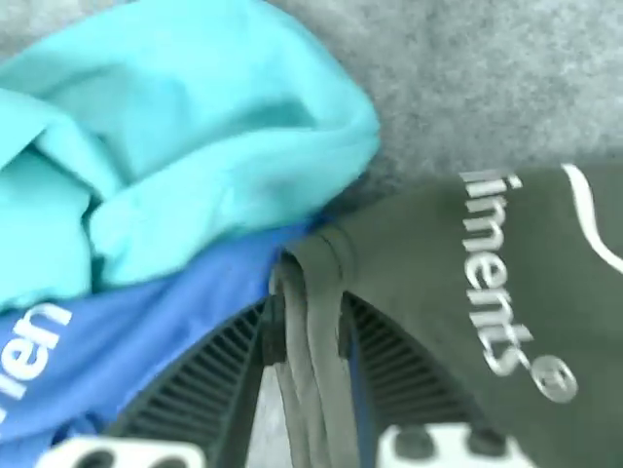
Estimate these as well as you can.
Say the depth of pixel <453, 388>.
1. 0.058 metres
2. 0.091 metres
2
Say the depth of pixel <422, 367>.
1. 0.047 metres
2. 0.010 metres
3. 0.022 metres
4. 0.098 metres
4
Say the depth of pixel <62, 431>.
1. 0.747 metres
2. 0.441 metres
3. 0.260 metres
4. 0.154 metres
4
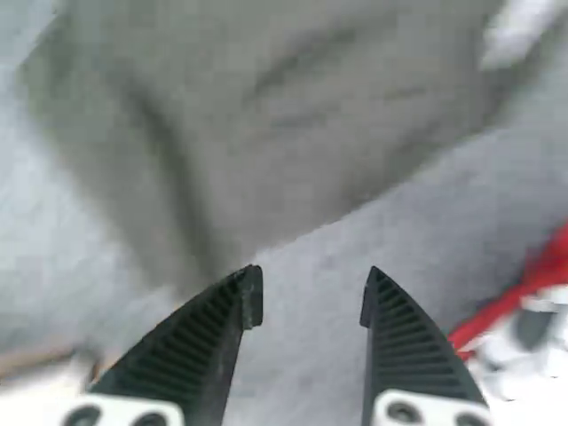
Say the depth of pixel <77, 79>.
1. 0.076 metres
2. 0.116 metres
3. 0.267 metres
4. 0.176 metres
4
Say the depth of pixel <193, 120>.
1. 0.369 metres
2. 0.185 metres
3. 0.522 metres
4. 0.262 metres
2
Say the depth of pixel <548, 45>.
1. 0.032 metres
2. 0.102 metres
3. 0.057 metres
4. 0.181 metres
4
